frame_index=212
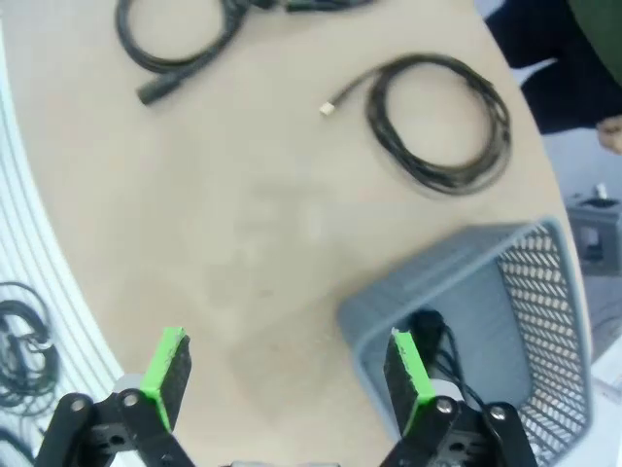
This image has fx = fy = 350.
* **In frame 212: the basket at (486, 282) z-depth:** 38.7 cm
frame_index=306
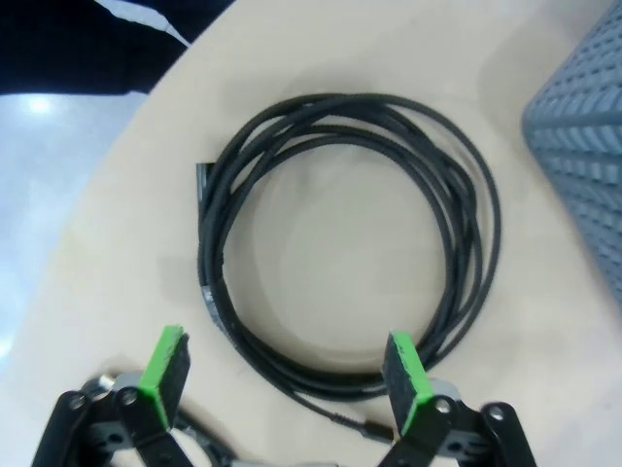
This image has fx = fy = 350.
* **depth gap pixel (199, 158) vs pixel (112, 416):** 10.2 cm
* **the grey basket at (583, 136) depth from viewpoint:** 10.6 cm
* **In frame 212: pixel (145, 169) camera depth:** 33.5 cm
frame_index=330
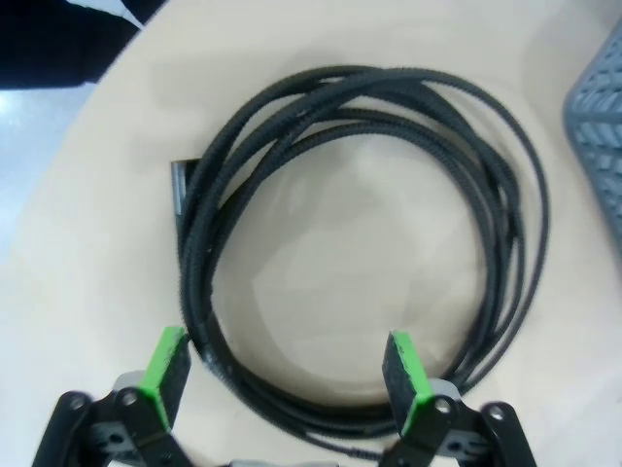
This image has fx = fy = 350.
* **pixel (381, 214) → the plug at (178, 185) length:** 8.0 cm
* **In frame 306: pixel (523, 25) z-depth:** 14.7 cm
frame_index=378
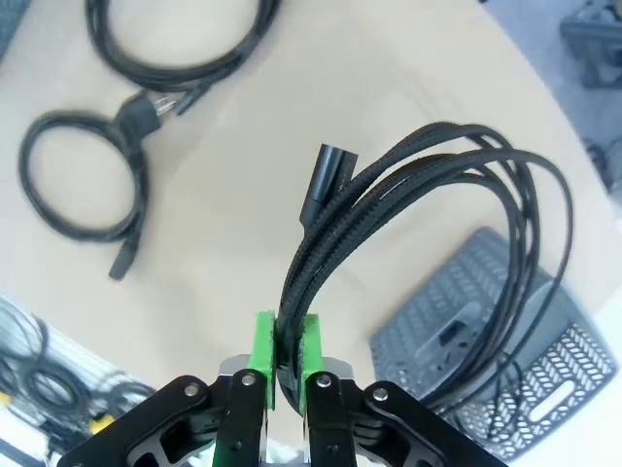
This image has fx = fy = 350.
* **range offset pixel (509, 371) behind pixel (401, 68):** 19.4 cm
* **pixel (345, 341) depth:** 40.9 cm
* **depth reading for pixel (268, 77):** 27.1 cm
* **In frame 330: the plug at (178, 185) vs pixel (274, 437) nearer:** the plug at (178, 185)
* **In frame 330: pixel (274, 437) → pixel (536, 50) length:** 24.0 cm
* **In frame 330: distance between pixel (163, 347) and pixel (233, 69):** 10.5 cm
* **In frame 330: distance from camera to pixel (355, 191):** 13.9 cm
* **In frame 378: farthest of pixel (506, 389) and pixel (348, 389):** pixel (506, 389)
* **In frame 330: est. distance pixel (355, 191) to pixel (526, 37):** 11.0 cm
